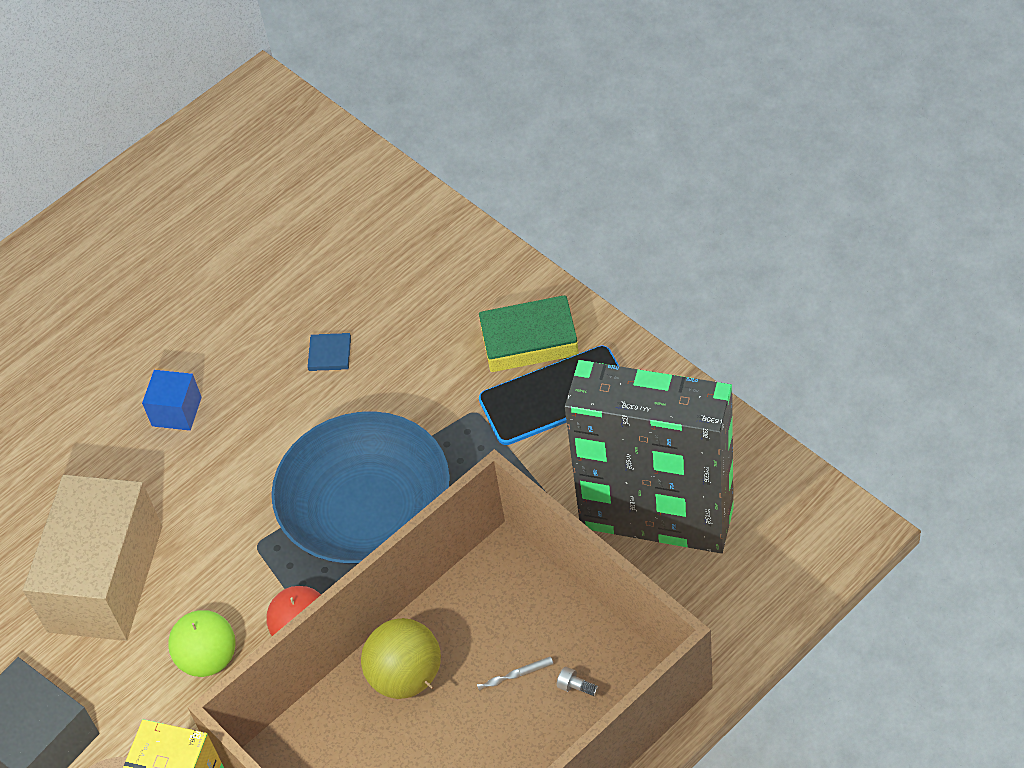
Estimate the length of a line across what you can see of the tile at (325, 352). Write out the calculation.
Physical span ≈ 4.6 cm
Opposite edges: (309, 352), (349, 352)
Span in pixels = 349 - 309 = 40 px
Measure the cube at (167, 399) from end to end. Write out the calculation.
Physical span ≈ 6.3 cm
Opposite edges: (144, 397), (199, 403)
Span in pixels = √((199 - 144)² + (403 - 397)²) = 55 px
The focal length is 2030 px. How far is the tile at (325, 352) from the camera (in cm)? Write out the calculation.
Depth = focal length × physical span / span in pixels = 2030 × 4.6 / 40 = 233.4 cm
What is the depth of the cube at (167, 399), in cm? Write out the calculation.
Depth = focal length × physical span / span in pixels = 2030 × 6.3 / 55 = 232.5 cm
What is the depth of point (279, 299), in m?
2.358
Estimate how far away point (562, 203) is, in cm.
341.1
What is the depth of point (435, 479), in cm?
216.2
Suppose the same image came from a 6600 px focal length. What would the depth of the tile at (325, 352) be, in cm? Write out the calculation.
Depth = focal length × physical span / span in pixels = 6600 × 4.6 / 40 = 759.0 cm
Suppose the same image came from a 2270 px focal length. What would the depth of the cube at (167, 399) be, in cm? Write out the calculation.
Depth = focal length × physical span / span in pixels = 2270 × 6.3 / 55 = 260.0 cm
